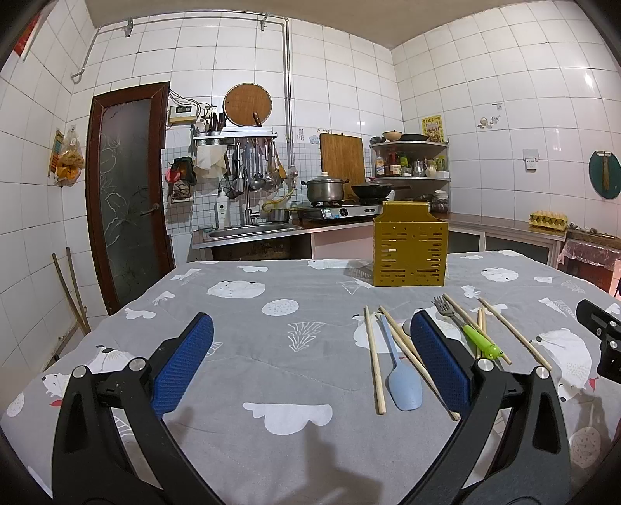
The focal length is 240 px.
Comparing how far the spot at 275,202 and the spot at 230,288 are from the camera, the farther is the spot at 275,202.
The spot at 219,138 lies at roughly 1.41 m from the camera.
The picture puts the spot at 439,213 at a depth of 1.85 m.
